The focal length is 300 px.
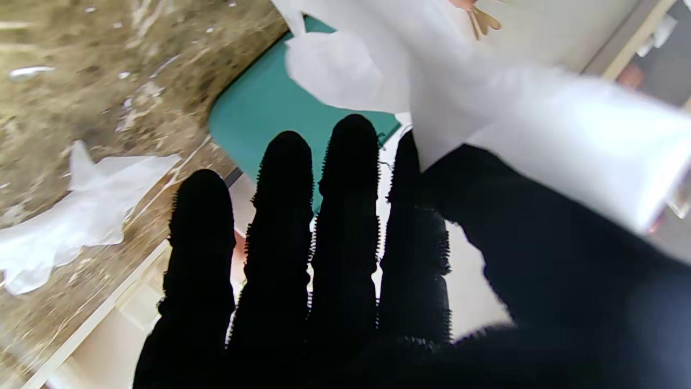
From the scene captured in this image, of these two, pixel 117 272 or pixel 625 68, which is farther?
pixel 625 68

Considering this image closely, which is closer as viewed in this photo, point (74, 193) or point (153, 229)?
point (74, 193)

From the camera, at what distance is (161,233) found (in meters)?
0.468

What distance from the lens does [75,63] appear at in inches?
5.77

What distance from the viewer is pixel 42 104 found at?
149mm

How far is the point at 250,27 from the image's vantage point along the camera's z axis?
0.244 metres

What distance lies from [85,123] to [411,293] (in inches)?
8.37

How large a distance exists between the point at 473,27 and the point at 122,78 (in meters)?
0.718

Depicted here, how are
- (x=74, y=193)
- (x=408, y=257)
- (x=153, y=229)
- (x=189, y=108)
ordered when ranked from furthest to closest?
(x=153, y=229)
(x=189, y=108)
(x=74, y=193)
(x=408, y=257)

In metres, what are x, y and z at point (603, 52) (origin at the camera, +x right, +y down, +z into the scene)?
(0.624, -0.327, 0.676)

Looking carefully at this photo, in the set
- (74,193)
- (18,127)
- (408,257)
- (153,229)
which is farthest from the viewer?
(153,229)

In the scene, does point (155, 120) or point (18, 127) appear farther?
point (155, 120)

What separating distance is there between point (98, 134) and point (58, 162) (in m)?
0.029

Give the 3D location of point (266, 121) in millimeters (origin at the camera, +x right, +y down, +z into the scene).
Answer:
(-66, -68, 282)

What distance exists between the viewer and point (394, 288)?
0.296ft

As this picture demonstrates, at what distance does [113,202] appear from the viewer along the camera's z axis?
0.868ft

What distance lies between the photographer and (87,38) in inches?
5.57

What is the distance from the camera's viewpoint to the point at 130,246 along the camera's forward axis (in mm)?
411

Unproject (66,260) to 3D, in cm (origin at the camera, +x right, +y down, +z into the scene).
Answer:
(-26.7, 6.7, 28.9)

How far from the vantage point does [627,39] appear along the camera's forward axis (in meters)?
0.683

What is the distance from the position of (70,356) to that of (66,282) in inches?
16.09

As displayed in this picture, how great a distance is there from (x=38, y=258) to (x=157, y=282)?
1.299 ft

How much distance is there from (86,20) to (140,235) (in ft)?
1.126
